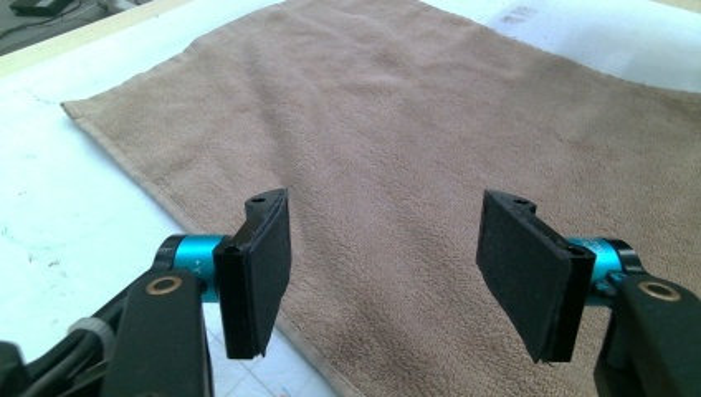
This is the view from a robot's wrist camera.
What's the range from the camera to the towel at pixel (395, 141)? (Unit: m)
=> Approx. 0.262 meters.
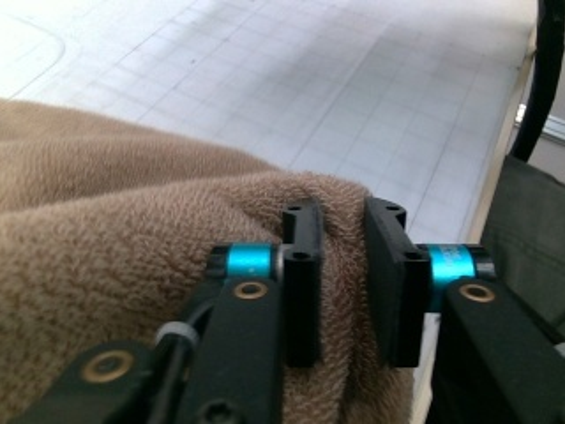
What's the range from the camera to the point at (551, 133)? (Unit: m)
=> Approx. 1.074 meters.
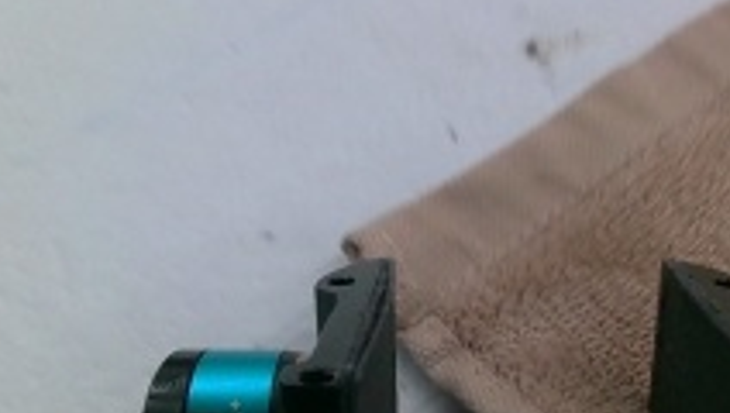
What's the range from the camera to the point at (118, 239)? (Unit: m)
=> Approx. 0.132 meters.
